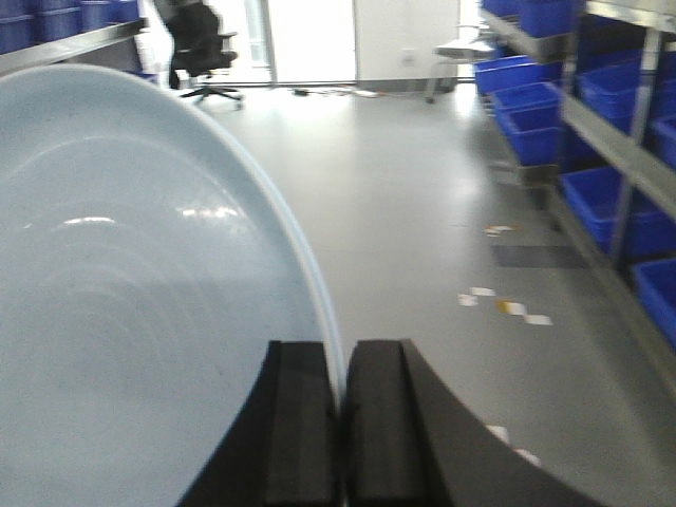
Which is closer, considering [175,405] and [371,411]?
[371,411]

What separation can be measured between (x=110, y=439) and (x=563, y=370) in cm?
156.3

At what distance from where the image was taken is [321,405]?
0.300 feet

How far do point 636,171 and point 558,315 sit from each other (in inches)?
20.87

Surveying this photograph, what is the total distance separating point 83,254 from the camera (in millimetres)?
168

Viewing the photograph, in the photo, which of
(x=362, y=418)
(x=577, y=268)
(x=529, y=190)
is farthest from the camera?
(x=529, y=190)

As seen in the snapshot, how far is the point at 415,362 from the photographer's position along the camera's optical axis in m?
0.104

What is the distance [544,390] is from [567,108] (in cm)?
111.1

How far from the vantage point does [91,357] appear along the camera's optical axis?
16.6cm

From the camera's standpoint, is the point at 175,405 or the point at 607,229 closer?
the point at 175,405

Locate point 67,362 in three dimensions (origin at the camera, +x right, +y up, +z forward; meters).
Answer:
(-0.085, -0.041, 0.168)

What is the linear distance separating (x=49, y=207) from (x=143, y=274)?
0.141 ft

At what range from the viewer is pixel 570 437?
1309mm

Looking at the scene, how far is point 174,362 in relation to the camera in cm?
15.7

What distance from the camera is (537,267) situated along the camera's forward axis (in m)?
1.989

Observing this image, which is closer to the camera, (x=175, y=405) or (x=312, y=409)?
(x=312, y=409)

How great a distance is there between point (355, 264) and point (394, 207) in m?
0.565

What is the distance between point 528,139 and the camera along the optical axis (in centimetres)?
226.3

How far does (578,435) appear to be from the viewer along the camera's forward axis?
4.298 ft

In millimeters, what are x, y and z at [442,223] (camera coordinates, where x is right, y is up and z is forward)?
(486, 57, 2393)

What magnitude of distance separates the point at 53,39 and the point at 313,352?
10.631 feet

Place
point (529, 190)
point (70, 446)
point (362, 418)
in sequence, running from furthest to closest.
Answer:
point (529, 190) > point (70, 446) > point (362, 418)

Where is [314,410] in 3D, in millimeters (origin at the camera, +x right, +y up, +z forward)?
(-4, -30, 90)
